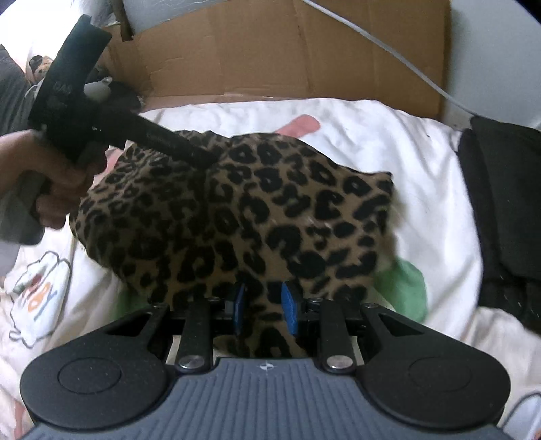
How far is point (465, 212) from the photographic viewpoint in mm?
163

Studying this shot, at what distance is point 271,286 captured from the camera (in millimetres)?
150

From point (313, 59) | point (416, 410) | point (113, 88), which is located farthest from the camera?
point (113, 88)

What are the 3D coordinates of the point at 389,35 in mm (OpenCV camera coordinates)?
(164, -262, 234)

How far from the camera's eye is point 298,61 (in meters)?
0.35

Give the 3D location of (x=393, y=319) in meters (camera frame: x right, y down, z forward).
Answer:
(0.042, 0.031, 0.073)

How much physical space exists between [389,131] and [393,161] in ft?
0.17

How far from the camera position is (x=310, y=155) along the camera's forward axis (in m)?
0.21

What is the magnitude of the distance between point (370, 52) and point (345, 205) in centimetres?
27.3

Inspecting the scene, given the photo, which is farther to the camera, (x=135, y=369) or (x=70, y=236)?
(x=70, y=236)

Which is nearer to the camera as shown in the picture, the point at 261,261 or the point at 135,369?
the point at 135,369

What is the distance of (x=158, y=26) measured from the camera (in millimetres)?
416

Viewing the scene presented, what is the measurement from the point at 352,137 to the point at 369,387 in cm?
27.5

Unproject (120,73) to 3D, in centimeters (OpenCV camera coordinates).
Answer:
(-46.7, -48.4, 57.2)

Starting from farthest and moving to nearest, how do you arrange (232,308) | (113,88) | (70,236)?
(113,88)
(70,236)
(232,308)

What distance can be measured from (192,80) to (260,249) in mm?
533

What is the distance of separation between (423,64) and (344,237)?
294mm

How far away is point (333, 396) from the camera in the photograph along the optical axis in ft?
0.14

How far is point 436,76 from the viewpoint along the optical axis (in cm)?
24.2

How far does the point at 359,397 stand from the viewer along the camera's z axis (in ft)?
0.13

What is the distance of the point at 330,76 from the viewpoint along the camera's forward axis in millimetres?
344

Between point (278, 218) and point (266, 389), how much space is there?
13.5 cm

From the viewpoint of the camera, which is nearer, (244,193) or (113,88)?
(244,193)
